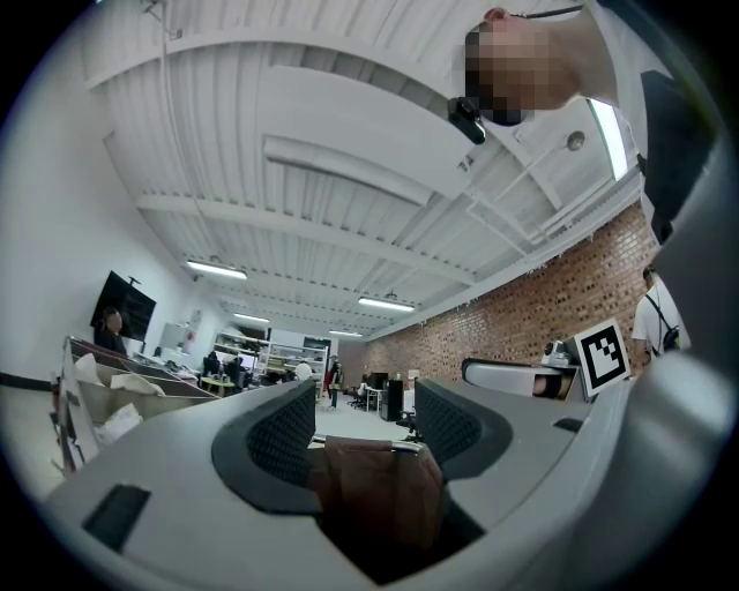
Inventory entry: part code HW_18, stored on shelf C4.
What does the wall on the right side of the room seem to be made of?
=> It seems to be made of brick.
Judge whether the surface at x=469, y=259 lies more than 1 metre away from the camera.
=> Yes
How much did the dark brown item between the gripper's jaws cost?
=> I can't tell from the photo what the brown item cost.
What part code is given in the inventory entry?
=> The part code given is HW_18.
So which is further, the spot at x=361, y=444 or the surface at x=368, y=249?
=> surface at x=368, y=249
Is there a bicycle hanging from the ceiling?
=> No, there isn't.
